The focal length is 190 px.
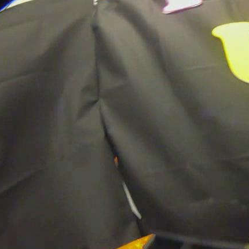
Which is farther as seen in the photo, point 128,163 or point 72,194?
point 128,163

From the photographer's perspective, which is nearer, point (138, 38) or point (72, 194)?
point (72, 194)

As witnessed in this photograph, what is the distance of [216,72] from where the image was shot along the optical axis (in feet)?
1.897

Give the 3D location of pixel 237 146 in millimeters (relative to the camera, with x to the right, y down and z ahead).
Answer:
(382, 81, 550)

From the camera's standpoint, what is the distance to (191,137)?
2.040ft

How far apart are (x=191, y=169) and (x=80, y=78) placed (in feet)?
1.969

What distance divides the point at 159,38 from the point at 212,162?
591 mm

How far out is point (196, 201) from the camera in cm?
61.0

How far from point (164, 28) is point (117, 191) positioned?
0.750 m

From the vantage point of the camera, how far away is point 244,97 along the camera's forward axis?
537 millimetres

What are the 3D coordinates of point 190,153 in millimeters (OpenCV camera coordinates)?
(232, 118, 622)

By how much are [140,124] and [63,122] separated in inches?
11.39

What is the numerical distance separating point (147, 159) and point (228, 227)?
456 mm

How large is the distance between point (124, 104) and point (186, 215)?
1.801 feet

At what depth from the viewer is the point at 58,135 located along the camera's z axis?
637mm

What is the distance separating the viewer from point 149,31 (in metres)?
0.671

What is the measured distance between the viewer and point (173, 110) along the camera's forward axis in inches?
25.36

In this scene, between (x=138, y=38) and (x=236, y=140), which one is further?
(x=138, y=38)

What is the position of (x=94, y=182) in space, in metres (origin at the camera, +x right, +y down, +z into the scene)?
(-0.121, 0.226, 0.652)

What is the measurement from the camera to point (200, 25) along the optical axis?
1.946 ft

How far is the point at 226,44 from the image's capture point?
0.554m
